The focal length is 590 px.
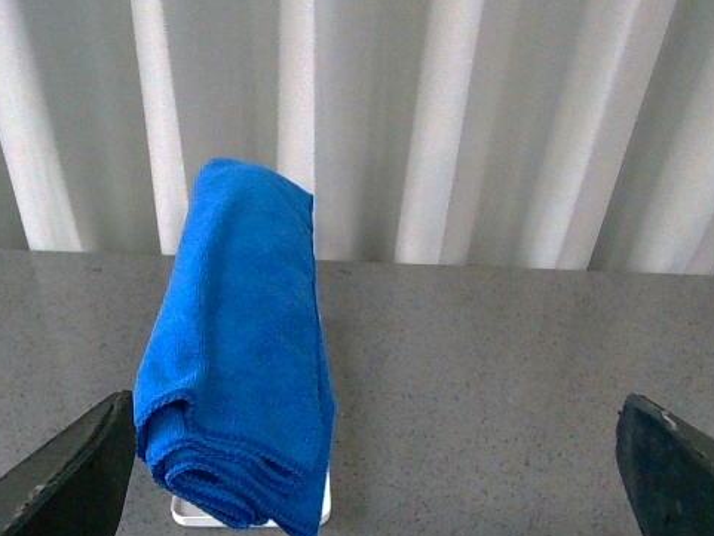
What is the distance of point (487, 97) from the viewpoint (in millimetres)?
635

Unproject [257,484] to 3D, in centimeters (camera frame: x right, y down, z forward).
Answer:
(-3.8, 8.3, 22.1)

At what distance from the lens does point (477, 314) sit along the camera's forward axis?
25.18 inches

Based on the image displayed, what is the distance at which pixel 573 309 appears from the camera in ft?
2.17

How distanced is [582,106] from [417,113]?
0.568 ft

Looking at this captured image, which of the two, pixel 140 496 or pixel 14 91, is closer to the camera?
pixel 140 496

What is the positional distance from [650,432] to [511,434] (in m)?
0.41

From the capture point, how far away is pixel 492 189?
0.72m

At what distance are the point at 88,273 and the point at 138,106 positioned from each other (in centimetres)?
19.6

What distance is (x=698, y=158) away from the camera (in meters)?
0.68

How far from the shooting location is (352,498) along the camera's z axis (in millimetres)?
412

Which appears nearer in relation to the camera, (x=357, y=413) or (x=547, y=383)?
(x=357, y=413)

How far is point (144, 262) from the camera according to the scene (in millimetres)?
689

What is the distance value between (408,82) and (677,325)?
0.39 metres

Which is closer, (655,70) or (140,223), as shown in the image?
(655,70)

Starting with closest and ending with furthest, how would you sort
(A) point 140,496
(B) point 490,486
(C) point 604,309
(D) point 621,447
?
(D) point 621,447, (A) point 140,496, (B) point 490,486, (C) point 604,309

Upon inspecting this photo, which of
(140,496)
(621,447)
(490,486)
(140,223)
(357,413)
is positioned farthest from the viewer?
(140,223)

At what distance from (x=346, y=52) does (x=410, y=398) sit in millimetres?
341

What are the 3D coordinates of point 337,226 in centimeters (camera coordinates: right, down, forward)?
(-2.4, -4.9, 70.3)

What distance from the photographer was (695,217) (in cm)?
70.7

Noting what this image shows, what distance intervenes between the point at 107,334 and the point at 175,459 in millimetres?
392

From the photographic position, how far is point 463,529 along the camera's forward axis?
39.9 cm

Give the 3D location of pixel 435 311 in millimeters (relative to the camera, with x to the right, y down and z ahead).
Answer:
(83, 46, 639)
